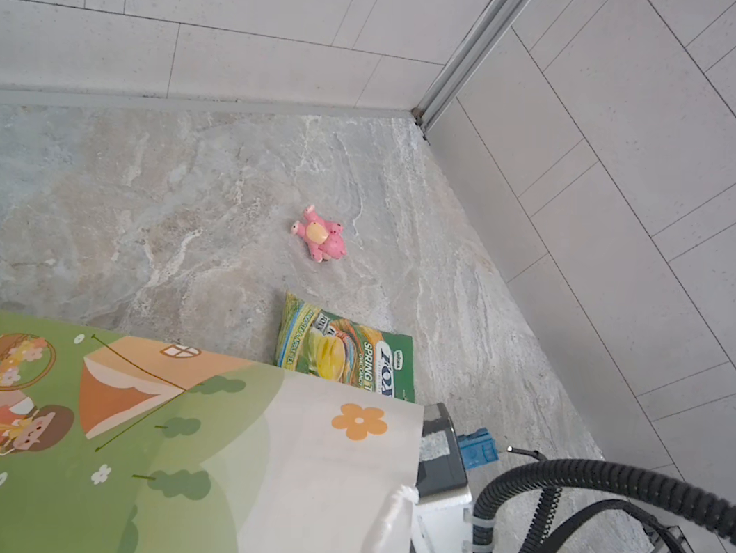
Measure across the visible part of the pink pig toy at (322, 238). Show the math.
True size ≈ 6.5 cm
Endpoints: (298, 221), (344, 254)
Size in pixels = √((344 - 298)² + (254 - 221)²) = 57 px
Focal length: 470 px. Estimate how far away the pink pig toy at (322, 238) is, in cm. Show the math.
Depth = focal length · true size / size in pixels = 470 · 6.5 / 57 = 53.6 cm
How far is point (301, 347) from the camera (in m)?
0.472
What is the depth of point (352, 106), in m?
0.708
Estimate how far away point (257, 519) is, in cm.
17.4
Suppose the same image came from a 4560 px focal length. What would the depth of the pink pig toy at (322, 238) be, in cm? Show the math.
Depth = focal length · true size / size in pixels = 4560 · 6.5 / 57 = 520.0 cm
